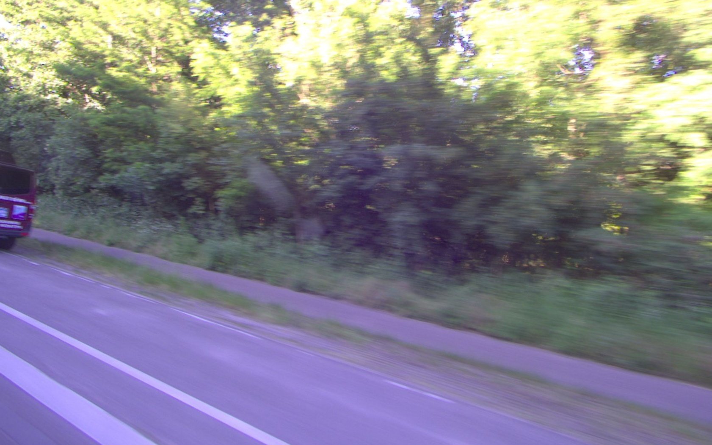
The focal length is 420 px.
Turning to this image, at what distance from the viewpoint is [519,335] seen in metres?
7.63

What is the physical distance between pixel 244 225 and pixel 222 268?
8.01 ft

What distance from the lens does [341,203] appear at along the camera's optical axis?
12.5 metres

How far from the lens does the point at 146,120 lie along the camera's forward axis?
15.1 metres

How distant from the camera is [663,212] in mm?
10269

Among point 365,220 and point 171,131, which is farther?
point 171,131

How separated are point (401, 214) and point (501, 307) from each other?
9.46ft

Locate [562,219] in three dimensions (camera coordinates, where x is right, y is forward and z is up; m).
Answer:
(4.78, 9.59, 0.07)

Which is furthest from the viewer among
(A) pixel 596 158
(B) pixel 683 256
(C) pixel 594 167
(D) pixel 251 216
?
(D) pixel 251 216

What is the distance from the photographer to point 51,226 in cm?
1755

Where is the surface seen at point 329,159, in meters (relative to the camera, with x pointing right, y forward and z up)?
(-0.69, 10.93, 1.56)

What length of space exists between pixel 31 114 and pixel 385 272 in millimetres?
22797

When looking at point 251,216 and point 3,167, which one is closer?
point 3,167

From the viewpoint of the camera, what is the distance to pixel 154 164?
14.9 metres

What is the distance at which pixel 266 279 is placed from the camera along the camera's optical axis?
439 inches

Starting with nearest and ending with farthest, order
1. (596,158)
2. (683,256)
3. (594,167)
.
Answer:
(683,256), (596,158), (594,167)

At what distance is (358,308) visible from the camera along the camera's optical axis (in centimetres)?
917

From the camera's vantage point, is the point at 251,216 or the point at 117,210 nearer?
the point at 251,216

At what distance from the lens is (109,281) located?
8785 mm

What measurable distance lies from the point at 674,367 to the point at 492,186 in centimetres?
551

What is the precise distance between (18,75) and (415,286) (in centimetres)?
2590

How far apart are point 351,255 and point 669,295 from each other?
7.40 metres

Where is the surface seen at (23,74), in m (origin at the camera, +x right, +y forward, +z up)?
(-18.47, 23.67, 7.87)
